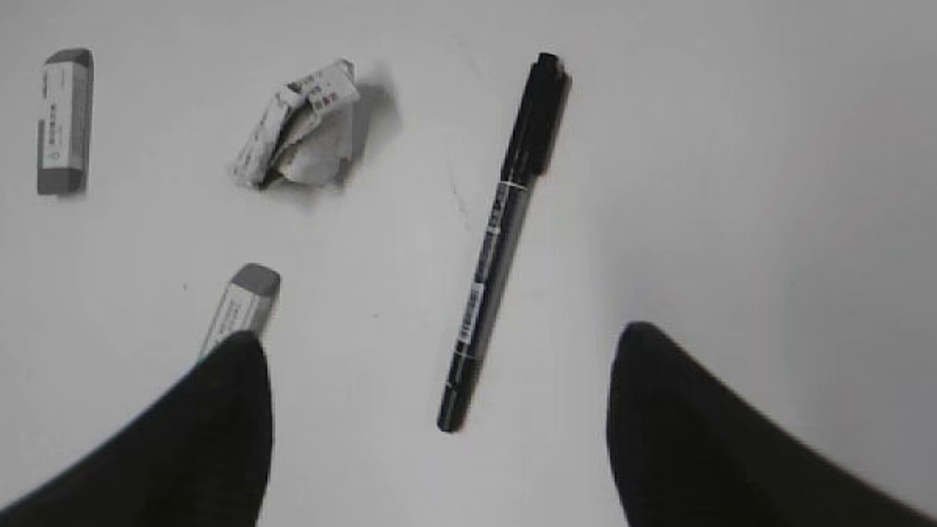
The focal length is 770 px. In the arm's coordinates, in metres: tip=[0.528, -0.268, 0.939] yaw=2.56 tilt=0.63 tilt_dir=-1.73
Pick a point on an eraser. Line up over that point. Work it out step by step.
Eraser: at (68, 69)
Where the gripper would land: (558, 359)
Offset right in the image ≈ -0.200 m
Offset up in the image ≈ 0.120 m
Image right, in the arm's axes = (cos(yaw), sin(yaw)) = (cos(2.56), sin(2.56)) = (-0.836, 0.549)
Image up, in the arm's axes = (-sin(yaw), cos(yaw)) = (-0.549, -0.836)
Move = offset right * image right + offset up * image up = -0.200 * (-0.836, 0.549) + 0.120 * (-0.549, -0.836) = (0.101, -0.210) m
New position = tip + move = (0.528, -0.268) + (0.101, -0.210) = (0.629, -0.478) m
Length of the move = sqrt(0.101^2 + (-0.210)^2) = 0.233 m
Already lined up (within 0.02 m)? 0.233 >= 0.02, so no
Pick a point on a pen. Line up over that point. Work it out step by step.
Pen: at (534, 132)
Where the gripper would land: (558, 359)
Offset right in the image ≈ -0.004 m
Offset up in the image ≈ 0.080 m
Image right, in the arm's axes = (cos(yaw), sin(yaw)) = (cos(2.56), sin(2.56)) = (-0.836, 0.549)
Image up, in the arm's axes = (-sin(yaw), cos(yaw)) = (-0.549, -0.836)
Move = offset right * image right + offset up * image up = -0.004 * (-0.836, 0.549) + 0.080 * (-0.549, -0.836) = (-0.041, -0.069) m
New position = tip + move = (0.528, -0.268) + (-0.041, -0.069) = (0.487, -0.337) m
Length of the move = sqrt((-0.041)^2 + (-0.069)^2) = 0.080 m
Already lined up (within 0.02 m)? 0.080 >= 0.02, so no
